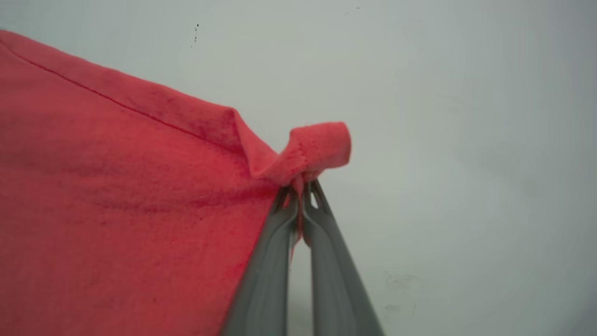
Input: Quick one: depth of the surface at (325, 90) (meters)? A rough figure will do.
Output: 0.46 m
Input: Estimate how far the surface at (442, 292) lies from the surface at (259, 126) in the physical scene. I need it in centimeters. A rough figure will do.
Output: 62 cm
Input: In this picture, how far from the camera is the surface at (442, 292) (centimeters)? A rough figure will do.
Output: 57 cm
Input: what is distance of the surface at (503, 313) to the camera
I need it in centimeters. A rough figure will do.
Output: 57 cm
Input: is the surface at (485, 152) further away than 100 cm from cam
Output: No
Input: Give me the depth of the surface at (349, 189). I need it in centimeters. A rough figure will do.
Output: 52 cm
